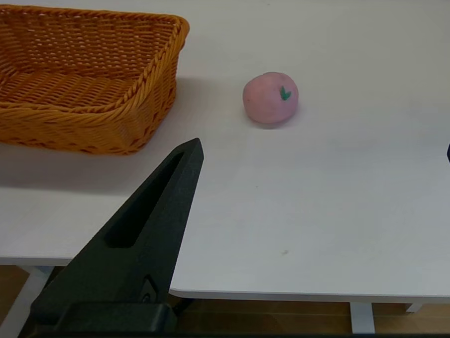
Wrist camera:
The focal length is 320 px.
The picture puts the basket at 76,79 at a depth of 0.412 m.
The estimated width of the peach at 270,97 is 0.062 m.
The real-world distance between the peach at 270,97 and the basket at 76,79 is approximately 0.271 m.
